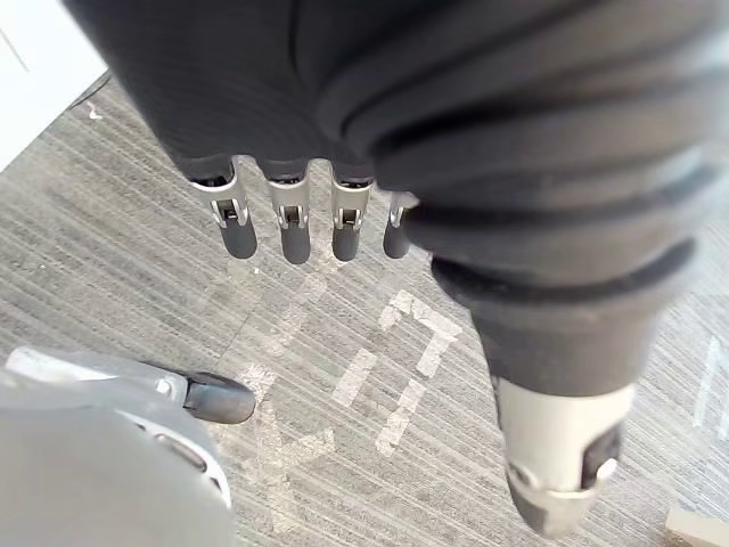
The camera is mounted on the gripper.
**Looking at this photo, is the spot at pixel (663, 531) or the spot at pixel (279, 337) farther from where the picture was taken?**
The spot at pixel (663, 531)

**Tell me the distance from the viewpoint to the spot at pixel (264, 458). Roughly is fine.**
~58 centimetres

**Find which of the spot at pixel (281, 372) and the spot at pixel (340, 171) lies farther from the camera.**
The spot at pixel (281, 372)

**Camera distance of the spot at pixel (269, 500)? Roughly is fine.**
~58 centimetres

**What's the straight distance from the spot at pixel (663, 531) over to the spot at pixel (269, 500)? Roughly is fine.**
~94 centimetres

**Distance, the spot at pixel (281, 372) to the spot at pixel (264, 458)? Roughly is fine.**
~14 centimetres

